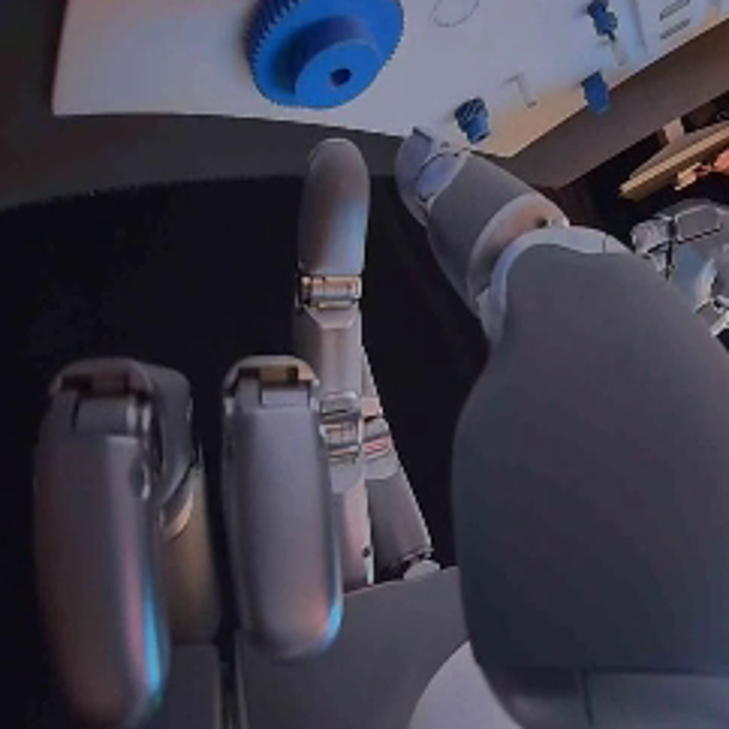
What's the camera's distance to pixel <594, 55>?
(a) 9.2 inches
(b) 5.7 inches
(a) 9.2 inches

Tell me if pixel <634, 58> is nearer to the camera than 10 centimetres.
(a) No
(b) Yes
(a) No

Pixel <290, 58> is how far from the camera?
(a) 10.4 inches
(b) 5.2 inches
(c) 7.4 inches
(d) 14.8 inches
(b) 5.2 inches

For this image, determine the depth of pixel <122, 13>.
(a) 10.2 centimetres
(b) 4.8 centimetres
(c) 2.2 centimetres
(a) 10.2 centimetres

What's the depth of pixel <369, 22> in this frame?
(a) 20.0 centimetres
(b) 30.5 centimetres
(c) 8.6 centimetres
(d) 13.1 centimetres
(d) 13.1 centimetres

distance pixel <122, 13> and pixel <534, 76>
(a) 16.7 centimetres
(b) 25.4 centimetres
(b) 25.4 centimetres

